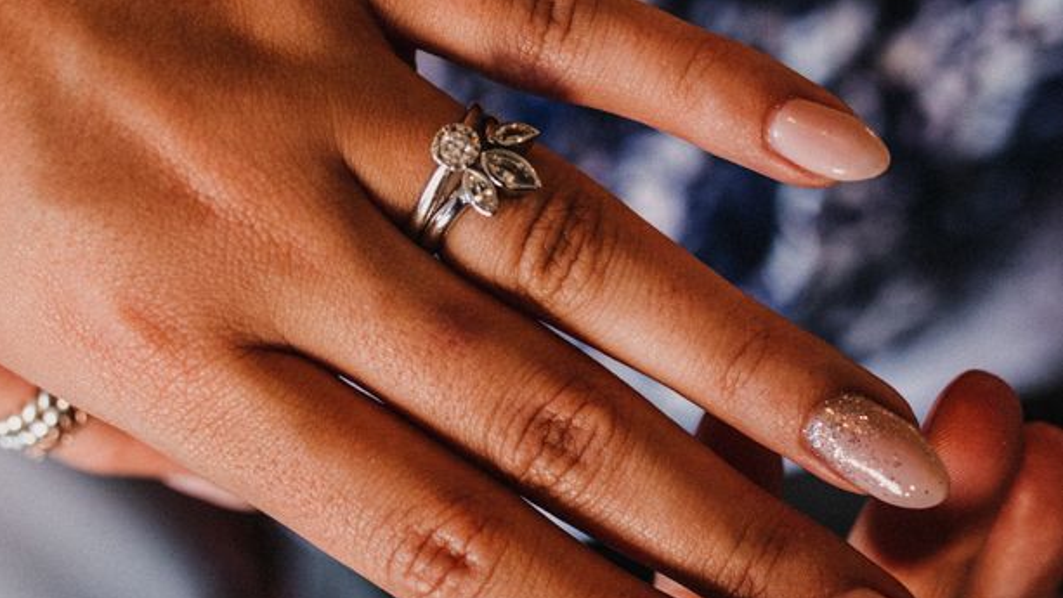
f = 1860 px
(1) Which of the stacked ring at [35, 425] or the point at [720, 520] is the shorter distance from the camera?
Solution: the point at [720, 520]
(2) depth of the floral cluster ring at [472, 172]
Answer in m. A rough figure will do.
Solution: It's about 0.20 m away.
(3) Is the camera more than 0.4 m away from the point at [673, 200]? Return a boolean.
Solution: False
